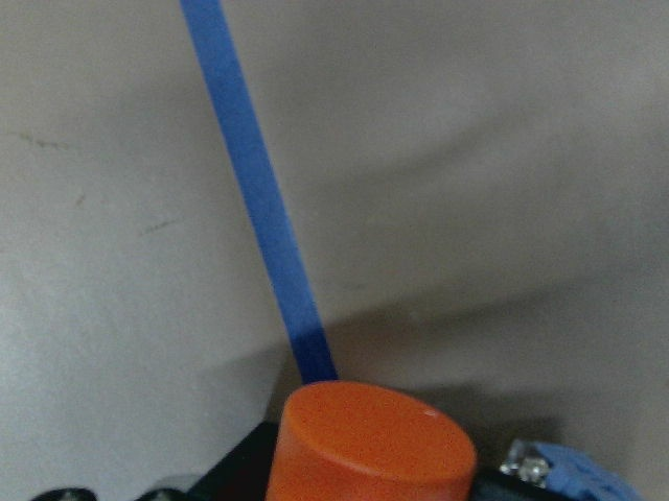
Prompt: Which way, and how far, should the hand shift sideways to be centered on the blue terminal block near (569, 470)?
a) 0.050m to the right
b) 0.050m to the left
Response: a

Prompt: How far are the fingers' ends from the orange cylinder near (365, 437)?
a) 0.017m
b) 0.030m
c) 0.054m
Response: c

